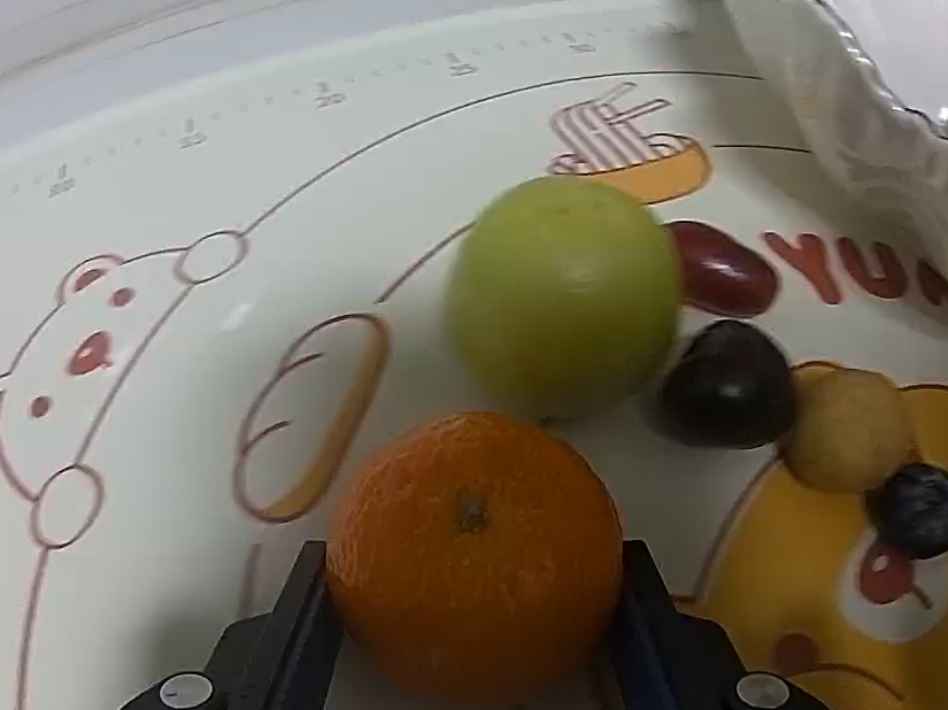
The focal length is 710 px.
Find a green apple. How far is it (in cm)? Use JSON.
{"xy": [560, 306], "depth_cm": 12.3}
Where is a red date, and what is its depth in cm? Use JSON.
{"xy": [732, 279], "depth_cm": 15.9}
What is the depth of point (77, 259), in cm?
18.4
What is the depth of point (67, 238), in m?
0.190
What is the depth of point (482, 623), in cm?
9.0
